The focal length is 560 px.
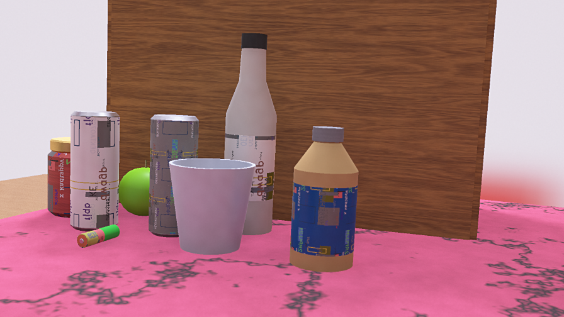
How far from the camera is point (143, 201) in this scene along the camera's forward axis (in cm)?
69.3

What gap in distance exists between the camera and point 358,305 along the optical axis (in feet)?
1.45

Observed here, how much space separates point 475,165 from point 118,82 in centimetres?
48.4

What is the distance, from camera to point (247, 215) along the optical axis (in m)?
0.64

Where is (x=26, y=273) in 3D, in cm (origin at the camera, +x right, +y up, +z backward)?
(-21.8, -9.9, -47.9)

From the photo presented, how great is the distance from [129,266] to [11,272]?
99 mm

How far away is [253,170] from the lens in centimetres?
57.3

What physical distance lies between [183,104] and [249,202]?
19.2 centimetres

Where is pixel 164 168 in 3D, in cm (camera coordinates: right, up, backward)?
(-12.7, -1.1, -60.9)

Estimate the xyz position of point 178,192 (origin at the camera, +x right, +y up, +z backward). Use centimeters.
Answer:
(-10.3, -3.4, -55.8)

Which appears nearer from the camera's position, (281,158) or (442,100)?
(442,100)

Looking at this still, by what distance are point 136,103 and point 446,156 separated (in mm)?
417

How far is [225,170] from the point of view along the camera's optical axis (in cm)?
54.2

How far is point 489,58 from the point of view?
0.65 meters

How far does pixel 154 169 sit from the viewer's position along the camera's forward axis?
2.018 ft

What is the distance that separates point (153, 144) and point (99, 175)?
0.234ft

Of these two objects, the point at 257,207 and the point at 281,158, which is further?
the point at 281,158

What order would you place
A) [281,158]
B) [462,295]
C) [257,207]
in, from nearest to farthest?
[462,295]
[257,207]
[281,158]

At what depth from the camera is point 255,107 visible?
2.082 ft

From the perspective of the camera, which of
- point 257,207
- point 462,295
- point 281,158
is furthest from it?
point 281,158

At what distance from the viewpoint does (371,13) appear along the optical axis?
2.227ft

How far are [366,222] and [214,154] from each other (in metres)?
0.22
